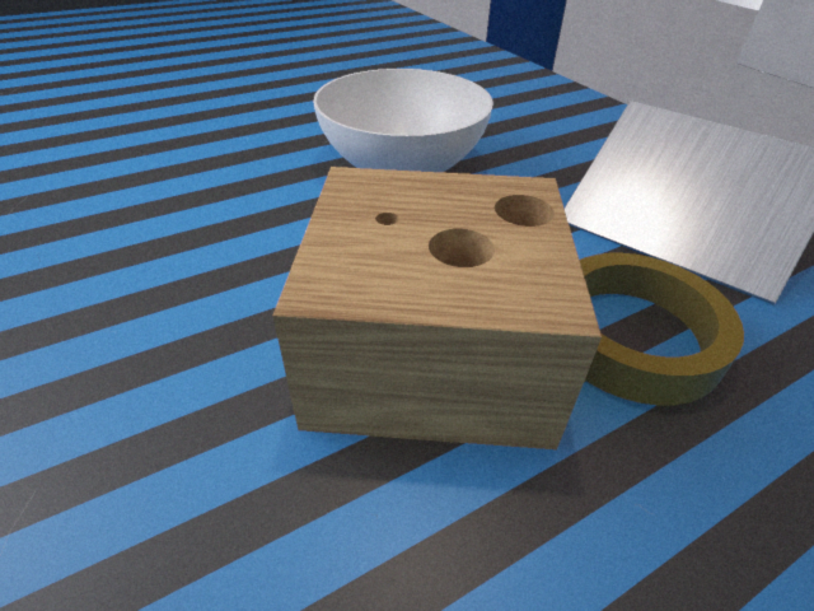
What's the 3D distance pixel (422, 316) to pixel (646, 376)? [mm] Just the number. 129
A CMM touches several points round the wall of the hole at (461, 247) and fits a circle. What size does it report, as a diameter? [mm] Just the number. 30
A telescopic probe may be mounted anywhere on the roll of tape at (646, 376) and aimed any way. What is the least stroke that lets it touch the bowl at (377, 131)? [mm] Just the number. 128
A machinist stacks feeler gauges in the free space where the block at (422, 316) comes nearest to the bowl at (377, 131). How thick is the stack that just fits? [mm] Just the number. 80
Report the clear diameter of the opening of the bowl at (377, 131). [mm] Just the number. 139
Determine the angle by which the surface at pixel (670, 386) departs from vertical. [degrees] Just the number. 0
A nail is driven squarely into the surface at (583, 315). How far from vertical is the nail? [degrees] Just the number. 0
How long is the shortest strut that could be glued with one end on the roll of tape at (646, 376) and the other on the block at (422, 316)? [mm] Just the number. 5
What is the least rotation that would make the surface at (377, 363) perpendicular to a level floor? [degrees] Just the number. 0
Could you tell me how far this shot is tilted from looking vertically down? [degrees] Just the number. 48
